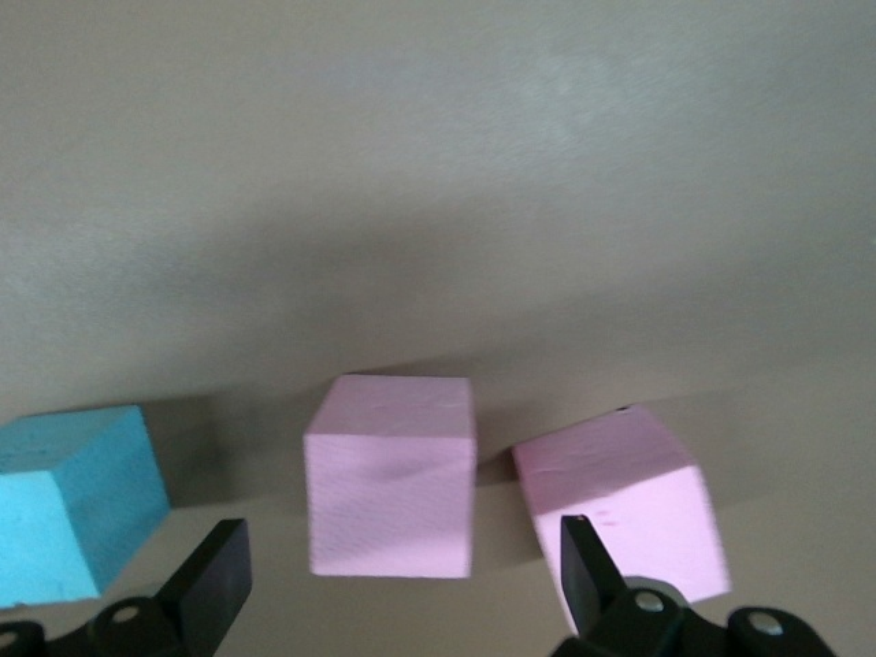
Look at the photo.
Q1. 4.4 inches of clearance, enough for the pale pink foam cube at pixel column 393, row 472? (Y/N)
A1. Y

